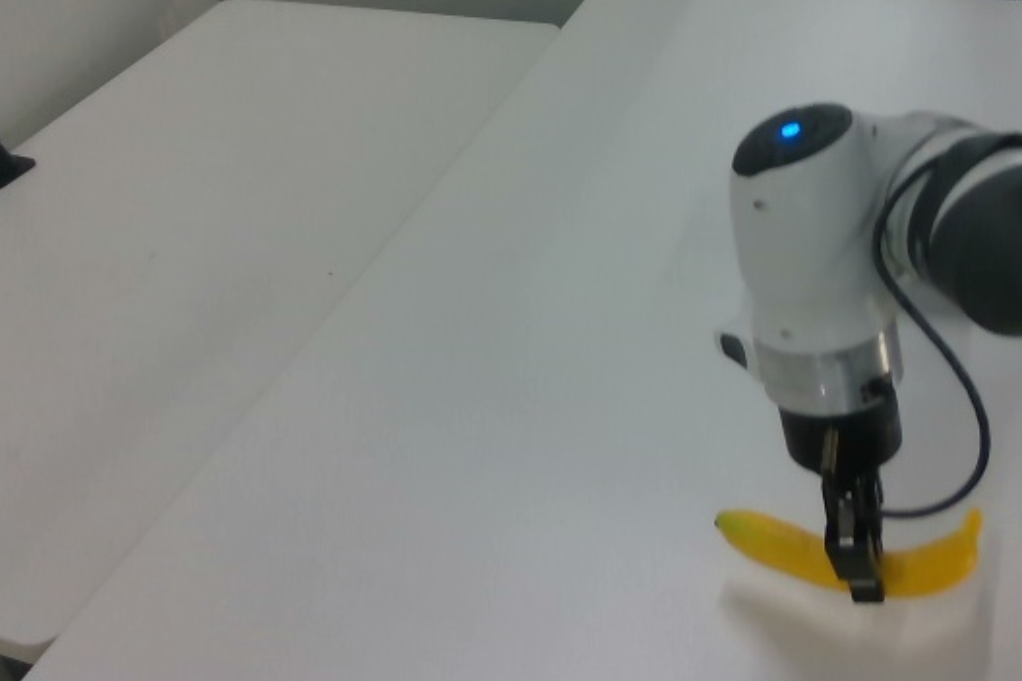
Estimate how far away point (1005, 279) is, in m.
0.61
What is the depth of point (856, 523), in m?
0.77
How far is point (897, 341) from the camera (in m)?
0.72
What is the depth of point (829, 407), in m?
0.72
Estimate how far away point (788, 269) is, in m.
0.68
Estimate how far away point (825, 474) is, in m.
0.75
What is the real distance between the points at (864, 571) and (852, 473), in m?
0.07
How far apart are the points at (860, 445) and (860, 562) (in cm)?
7.6
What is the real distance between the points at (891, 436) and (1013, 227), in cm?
18.9
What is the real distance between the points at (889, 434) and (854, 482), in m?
0.04
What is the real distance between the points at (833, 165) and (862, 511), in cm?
24.3
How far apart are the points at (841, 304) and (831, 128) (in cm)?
10.3
